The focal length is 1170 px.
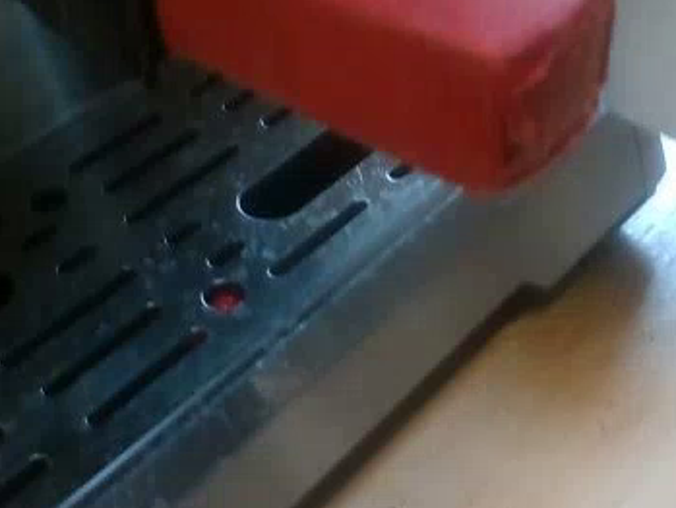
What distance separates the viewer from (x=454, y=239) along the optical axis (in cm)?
30.4

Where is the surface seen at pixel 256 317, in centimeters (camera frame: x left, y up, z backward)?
(1.9, -1.5, -27.9)

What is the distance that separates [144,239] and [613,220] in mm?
147

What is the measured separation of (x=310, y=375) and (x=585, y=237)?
0.119m

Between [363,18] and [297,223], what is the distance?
0.196 metres

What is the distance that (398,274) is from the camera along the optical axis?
0.292 metres

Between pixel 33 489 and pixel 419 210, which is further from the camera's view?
pixel 419 210

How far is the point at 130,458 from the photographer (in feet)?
0.818

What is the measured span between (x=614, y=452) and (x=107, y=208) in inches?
5.94

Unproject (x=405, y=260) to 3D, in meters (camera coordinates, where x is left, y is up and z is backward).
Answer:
(-0.017, -0.002, -0.294)

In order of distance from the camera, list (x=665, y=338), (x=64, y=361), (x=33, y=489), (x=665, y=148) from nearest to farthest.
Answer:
(x=33, y=489) → (x=64, y=361) → (x=665, y=338) → (x=665, y=148)

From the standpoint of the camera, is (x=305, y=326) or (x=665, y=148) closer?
(x=305, y=326)

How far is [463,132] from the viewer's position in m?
0.107

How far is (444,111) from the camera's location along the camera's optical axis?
0.352 feet

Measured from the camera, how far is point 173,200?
318mm

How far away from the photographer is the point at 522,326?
35.1 centimetres

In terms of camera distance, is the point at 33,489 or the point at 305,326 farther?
the point at 305,326

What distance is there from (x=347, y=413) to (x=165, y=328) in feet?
0.160

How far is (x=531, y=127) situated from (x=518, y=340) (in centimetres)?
24.4

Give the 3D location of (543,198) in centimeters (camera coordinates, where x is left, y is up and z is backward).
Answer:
(-5.7, 1.5, -32.9)

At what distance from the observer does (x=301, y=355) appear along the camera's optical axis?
0.273m

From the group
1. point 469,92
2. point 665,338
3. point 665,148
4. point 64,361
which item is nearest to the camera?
point 469,92

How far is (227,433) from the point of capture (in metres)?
0.258
